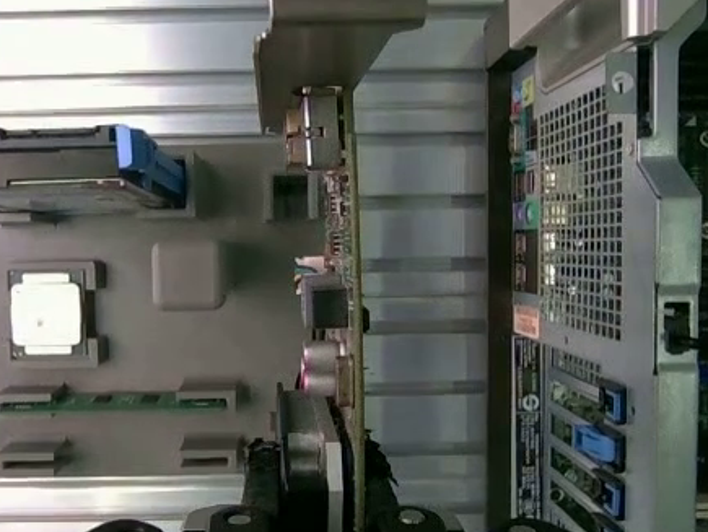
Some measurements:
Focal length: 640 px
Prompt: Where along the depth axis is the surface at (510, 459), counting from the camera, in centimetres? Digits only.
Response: 40.9

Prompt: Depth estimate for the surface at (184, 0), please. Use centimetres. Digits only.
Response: 39.4

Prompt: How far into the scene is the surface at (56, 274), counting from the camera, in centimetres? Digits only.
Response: 37.2

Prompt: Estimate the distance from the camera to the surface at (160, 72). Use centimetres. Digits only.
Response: 39.4

